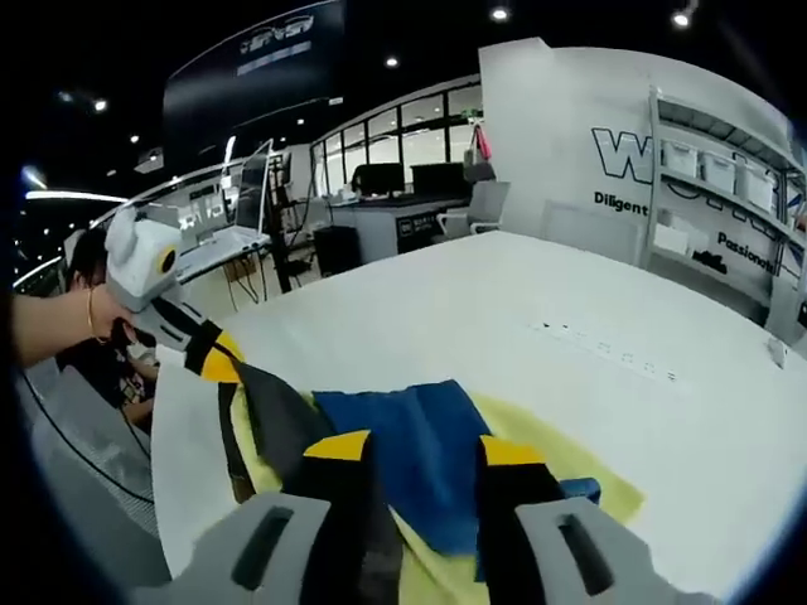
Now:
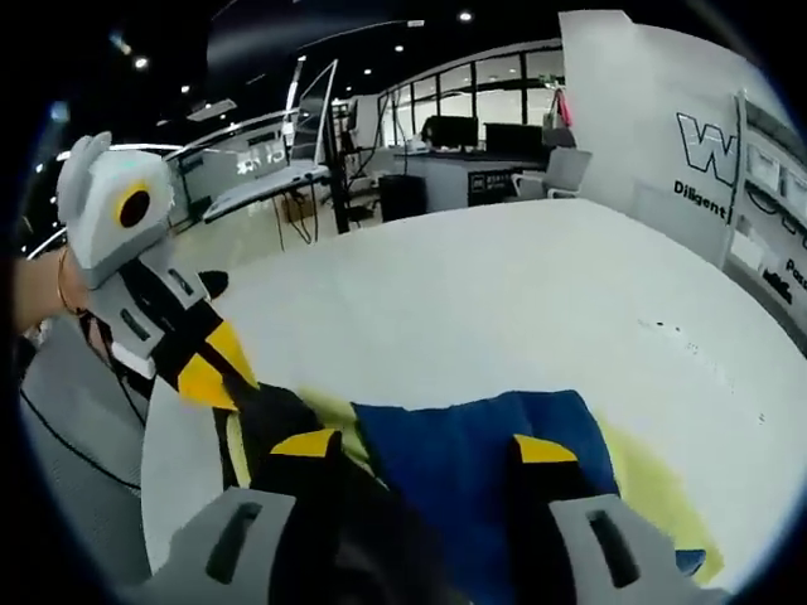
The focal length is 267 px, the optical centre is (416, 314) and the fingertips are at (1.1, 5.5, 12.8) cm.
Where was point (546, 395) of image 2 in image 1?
[434, 385]
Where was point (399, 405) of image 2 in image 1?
[341, 390]
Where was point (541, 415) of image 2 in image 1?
[429, 398]
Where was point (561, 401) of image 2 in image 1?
[444, 388]
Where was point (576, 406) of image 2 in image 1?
[454, 389]
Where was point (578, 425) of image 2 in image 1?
[455, 401]
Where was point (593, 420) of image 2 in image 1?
[466, 396]
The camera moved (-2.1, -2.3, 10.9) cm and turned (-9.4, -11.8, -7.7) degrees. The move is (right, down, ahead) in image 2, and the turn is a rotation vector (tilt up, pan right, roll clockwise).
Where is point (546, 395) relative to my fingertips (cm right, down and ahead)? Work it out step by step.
Same point in image 1: (434, 385)
Lens distortion: too large to triangulate
Depth by eye ≈ 16.0 cm
Right of the camera ≈ 8.8 cm
Down from the camera ≈ 5.5 cm
Offset = (right, down, depth) - fingertips = (8.8, 5.5, 16.0) - (1.1, 5.5, 12.8) = (7.7, 0.0, 3.2) cm
Between the fingers? no
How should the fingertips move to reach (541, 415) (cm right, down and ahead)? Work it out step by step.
Same point in image 1: (429, 398)
Lens distortion: too large to triangulate
Depth by eye ≈ 14.8 cm
Right of the camera ≈ 7.9 cm
Down from the camera ≈ 6.4 cm
Offset = (right, down, depth) - fingertips = (7.9, 6.4, 14.8) - (1.1, 5.5, 12.8) = (6.8, 0.9, 2.0) cm
Between the fingers? no
